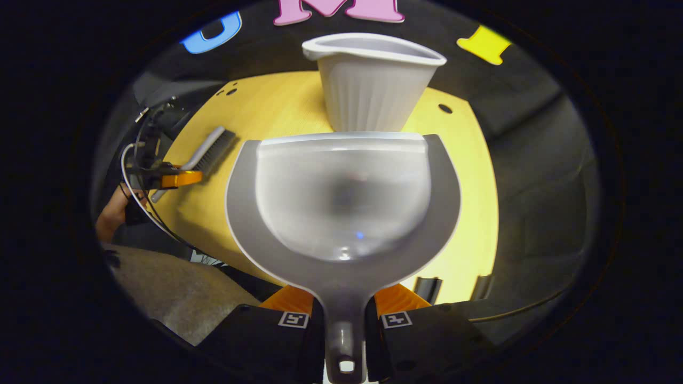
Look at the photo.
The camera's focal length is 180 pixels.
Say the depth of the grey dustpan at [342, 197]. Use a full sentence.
In this image, the depth of the grey dustpan at [342, 197] is roughly 15.9 centimeters.
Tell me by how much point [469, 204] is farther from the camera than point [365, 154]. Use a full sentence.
Compared with point [365, 154], point [469, 204] is farther from the lens by 14.3 centimeters.
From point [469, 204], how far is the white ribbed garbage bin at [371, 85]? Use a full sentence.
The vector from point [469, 204] to the white ribbed garbage bin at [371, 85] has a length of 33.3 centimeters.
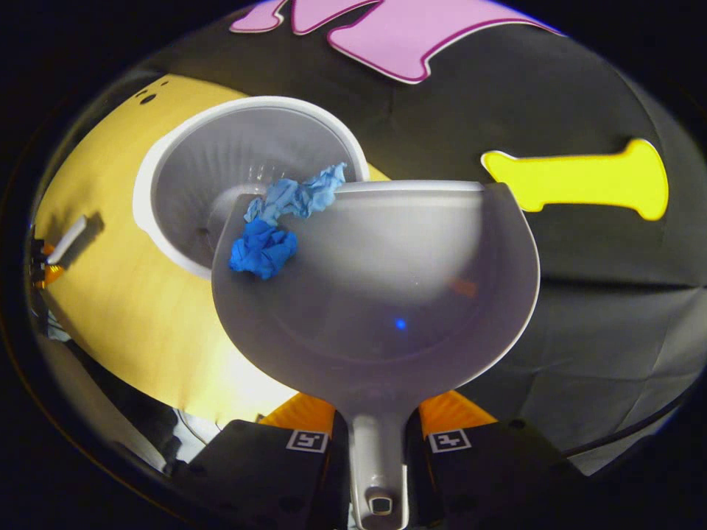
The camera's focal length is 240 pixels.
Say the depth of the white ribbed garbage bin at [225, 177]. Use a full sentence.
In this image, the depth of the white ribbed garbage bin at [225, 177] is roughly 25.7 centimeters.
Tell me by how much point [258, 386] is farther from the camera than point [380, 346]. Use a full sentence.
Compared with point [380, 346], point [258, 386] is farther from the lens by 22.8 centimeters.
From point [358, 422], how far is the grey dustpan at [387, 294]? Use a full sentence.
The vector from point [358, 422] to the grey dustpan at [387, 294] has a length of 9.5 centimeters.
